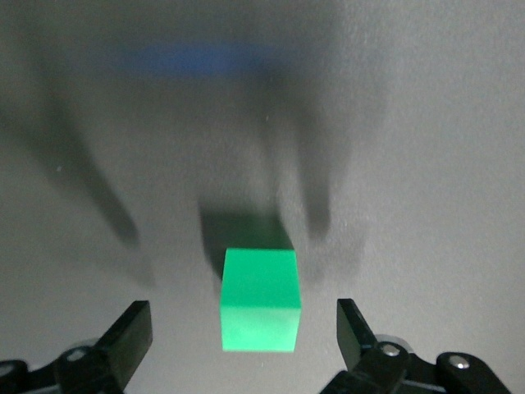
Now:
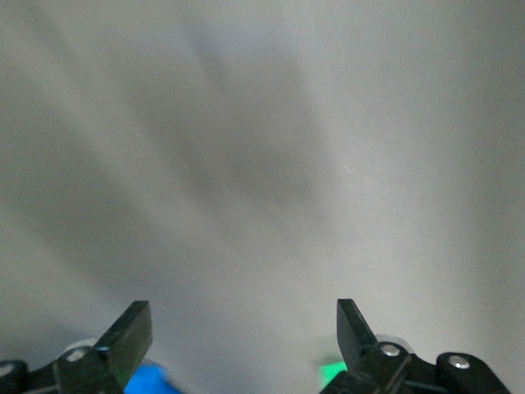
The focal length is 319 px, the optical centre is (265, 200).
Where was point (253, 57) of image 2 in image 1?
[398, 325]
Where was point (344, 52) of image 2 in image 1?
[479, 342]
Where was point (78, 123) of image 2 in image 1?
[165, 322]
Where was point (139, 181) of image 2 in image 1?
[202, 371]
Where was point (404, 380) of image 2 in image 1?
on the gripper
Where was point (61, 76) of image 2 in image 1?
[175, 288]
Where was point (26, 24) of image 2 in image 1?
[167, 243]
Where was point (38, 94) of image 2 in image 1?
[132, 292]
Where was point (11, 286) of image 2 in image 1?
out of view
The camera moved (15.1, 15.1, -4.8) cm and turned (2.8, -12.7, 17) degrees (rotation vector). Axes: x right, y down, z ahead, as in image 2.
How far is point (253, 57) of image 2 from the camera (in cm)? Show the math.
In image 1: (398, 325)
Lens distortion: small
Corrected for the turn = (398, 325) rotated by (-2.8, 12.7, -17) degrees = (535, 299)
Disparity in x = 535 − 253 = 282 px
Pixels from centre = 535 − 265 = 270 px
Depth = (focal length × move right − pixels from centre × move ahead) / disparity = (319 × 15.1 − 270 × (-4.8)) / 282 = (4816.9 − (-1296)) / 282 = 6112.9 / 282 = 21.7 cm
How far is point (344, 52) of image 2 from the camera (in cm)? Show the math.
In image 1: (479, 342)
Lens distortion: small
Corrected for the turn = (479, 342) rotated by (-2.8, 12.7, -17) degrees = (655, 297)
Disparity in x = 655 − 344 = 311 px
Pixels from centre = 655 − 265 = 390 px
Depth = (focal length × move right − pixels from centre × move ahead) / disparity = (319 × 15.1 − 390 × (-4.8)) / 311 = (4816.9 − (-1872)) / 311 = 6688.9 / 311 = 21.5 cm
